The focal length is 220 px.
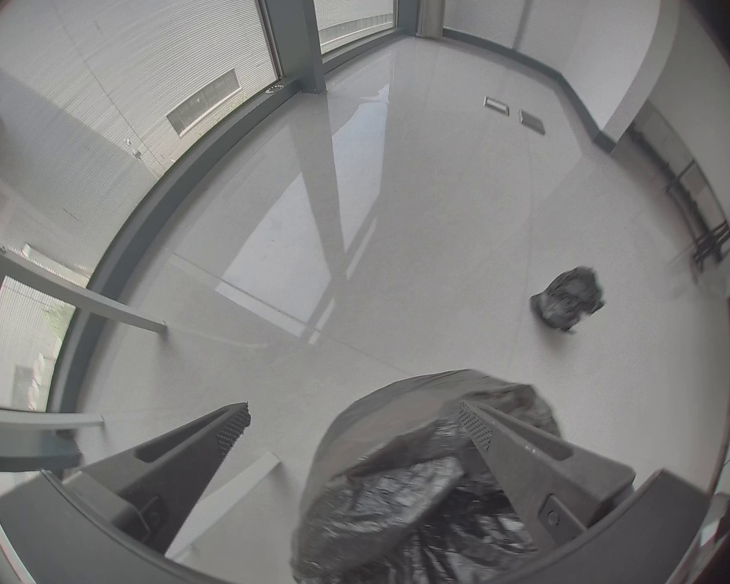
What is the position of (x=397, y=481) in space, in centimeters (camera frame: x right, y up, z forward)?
(2.4, -12.2, 11.8)

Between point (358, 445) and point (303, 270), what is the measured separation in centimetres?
35.0

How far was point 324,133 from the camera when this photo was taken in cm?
58.4

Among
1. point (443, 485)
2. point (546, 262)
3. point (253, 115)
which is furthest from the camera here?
point (253, 115)

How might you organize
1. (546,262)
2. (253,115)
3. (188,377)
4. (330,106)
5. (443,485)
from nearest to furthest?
1. (443,485)
2. (188,377)
3. (546,262)
4. (253,115)
5. (330,106)

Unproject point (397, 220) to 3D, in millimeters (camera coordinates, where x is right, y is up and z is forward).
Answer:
(73, 157, 477)

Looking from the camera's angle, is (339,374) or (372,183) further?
(372,183)

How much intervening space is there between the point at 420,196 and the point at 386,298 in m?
0.268

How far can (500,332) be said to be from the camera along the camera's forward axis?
1.310ft

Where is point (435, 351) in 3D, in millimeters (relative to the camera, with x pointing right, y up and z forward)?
(126, -105, 386)

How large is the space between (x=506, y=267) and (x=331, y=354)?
408 millimetres

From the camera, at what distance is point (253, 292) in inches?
16.11

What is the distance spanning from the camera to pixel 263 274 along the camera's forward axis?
423 millimetres

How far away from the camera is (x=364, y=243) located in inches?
17.86

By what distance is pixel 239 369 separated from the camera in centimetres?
35.8

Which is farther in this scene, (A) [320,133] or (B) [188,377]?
(A) [320,133]

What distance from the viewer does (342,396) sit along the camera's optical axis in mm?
356

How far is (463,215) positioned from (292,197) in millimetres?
400

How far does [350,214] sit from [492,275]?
1.080ft

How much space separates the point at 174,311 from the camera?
0.384 m

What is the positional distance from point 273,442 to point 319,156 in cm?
66.9

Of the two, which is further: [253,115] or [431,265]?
[253,115]

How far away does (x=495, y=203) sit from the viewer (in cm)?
51.0
